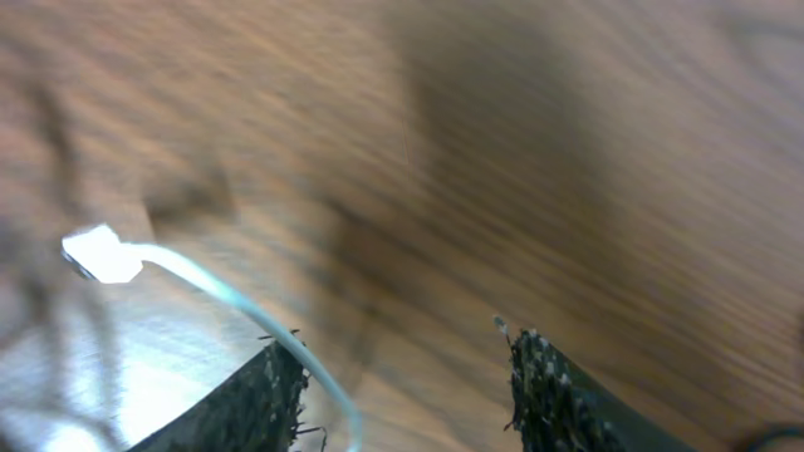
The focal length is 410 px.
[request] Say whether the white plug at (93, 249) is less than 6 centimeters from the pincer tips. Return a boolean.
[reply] false
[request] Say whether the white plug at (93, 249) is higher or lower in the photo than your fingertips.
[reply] higher
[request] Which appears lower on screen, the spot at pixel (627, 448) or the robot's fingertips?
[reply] the spot at pixel (627, 448)
